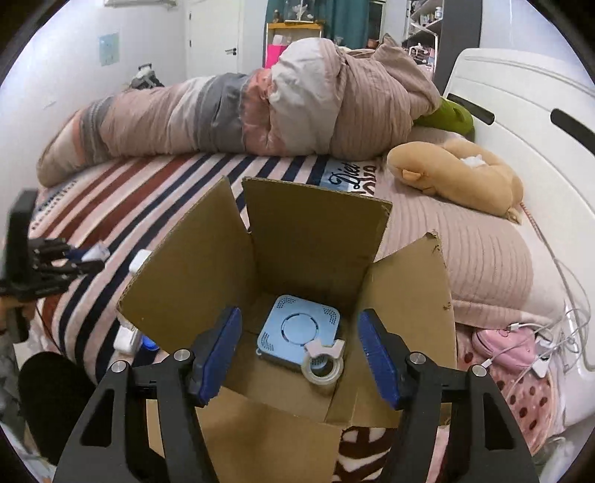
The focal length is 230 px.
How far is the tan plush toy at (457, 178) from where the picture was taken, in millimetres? Depth: 328 millimetres.
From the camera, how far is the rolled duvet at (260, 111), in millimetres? Maybe 524 millimetres.
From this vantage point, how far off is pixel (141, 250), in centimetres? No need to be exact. It's roughly 34 centimetres from the lens.
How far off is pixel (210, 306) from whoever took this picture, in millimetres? Close to 201 millimetres.
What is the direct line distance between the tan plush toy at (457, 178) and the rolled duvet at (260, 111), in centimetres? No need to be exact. About 50 centimetres apart.
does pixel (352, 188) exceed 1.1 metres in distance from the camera no
